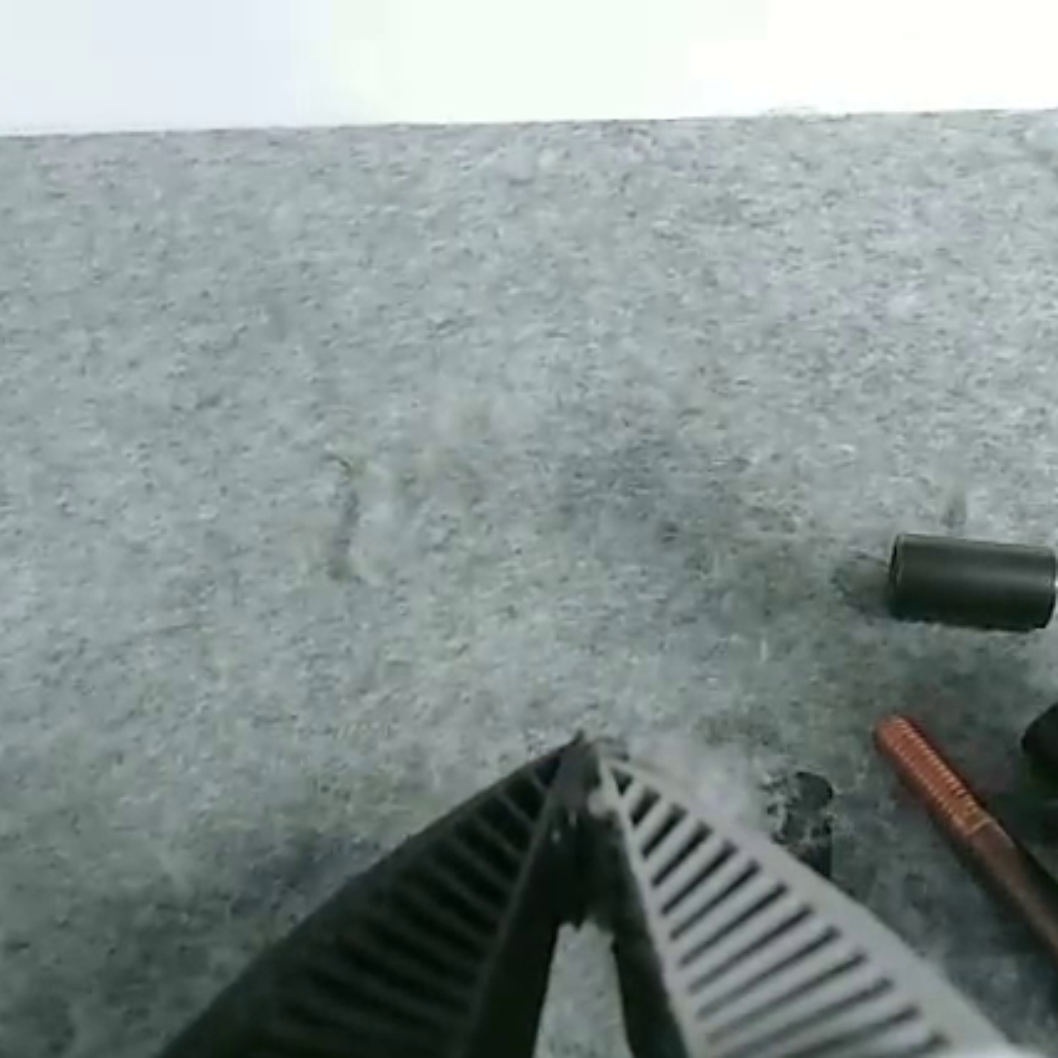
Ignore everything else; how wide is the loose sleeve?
1.8 centimetres
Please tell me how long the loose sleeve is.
3.5 centimetres
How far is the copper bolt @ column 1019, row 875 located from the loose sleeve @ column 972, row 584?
6.6 centimetres
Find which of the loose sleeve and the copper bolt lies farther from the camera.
The loose sleeve
